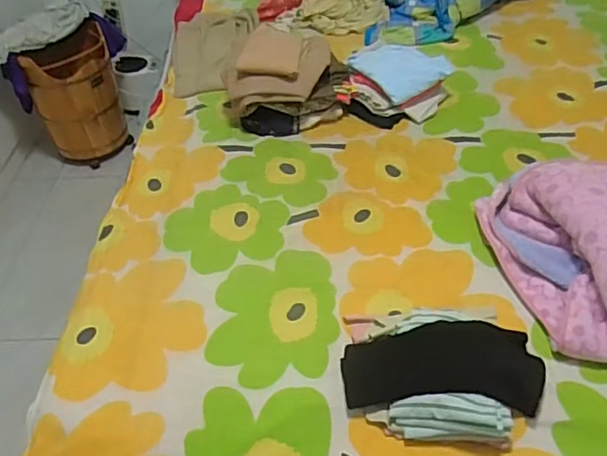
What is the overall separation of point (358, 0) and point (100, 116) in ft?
3.597

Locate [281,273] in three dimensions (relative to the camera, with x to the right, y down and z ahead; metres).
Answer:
(-0.047, 0.099, 1.217)

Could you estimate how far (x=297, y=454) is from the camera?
936 millimetres

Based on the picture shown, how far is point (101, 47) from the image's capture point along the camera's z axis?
7.332 ft

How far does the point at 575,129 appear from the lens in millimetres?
1561

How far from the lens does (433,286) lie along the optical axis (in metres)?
1.196

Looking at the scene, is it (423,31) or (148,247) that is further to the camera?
(423,31)

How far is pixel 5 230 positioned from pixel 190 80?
0.877 m

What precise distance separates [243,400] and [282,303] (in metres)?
0.226

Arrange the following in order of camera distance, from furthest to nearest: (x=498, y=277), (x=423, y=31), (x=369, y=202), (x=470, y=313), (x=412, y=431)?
(x=423, y=31) → (x=369, y=202) → (x=498, y=277) → (x=470, y=313) → (x=412, y=431)

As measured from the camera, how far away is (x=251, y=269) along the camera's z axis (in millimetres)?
1228

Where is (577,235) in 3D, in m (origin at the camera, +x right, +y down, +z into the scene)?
(0.535, 0.015, 1.097)

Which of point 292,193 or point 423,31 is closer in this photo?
point 292,193

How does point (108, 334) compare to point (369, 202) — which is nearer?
point (108, 334)

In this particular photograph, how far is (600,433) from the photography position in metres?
0.965

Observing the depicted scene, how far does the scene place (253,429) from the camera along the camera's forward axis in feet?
3.192

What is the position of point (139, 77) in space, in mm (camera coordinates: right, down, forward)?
(-748, -687, 2570)

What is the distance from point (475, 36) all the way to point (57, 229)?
5.369 ft

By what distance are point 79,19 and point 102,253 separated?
4.131 ft

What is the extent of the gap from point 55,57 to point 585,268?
75.46 inches

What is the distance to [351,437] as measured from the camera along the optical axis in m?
0.958

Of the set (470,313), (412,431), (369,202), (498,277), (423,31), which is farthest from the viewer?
(423,31)

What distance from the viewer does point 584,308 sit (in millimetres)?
1030
